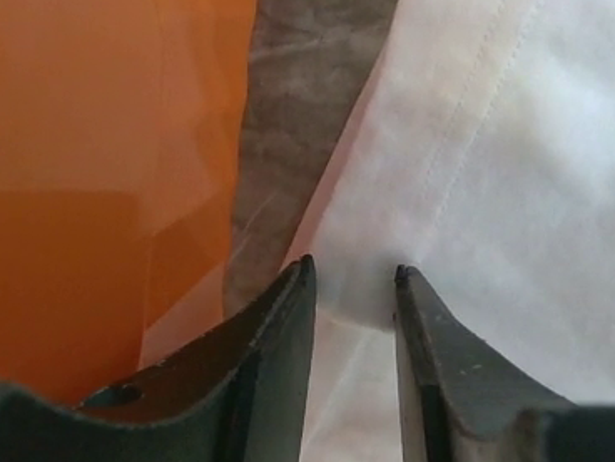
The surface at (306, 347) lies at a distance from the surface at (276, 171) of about 4.6 cm.
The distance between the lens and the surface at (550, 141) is 13.3 cm.
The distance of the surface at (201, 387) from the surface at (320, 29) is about 9.3 cm.
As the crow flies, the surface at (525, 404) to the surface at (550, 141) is 7.7 cm.
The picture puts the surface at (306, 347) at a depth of 14.0 cm.
